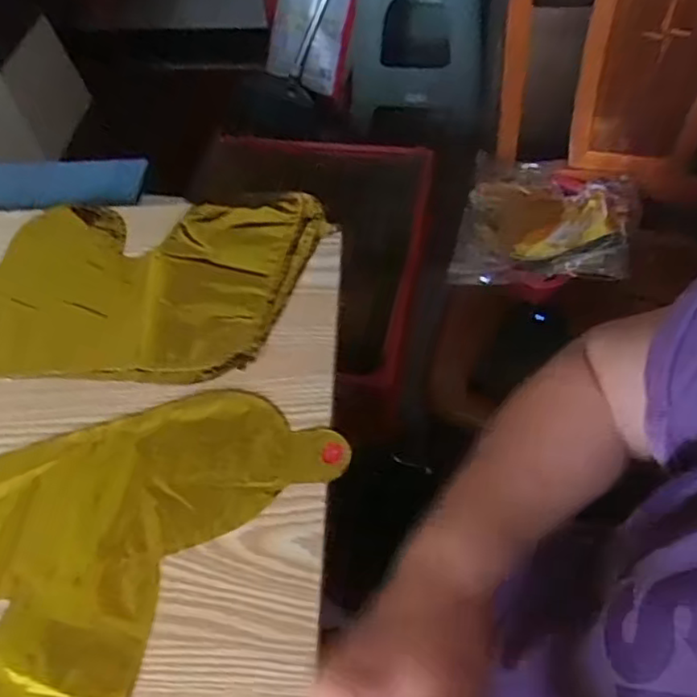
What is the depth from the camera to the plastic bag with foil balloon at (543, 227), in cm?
91.7
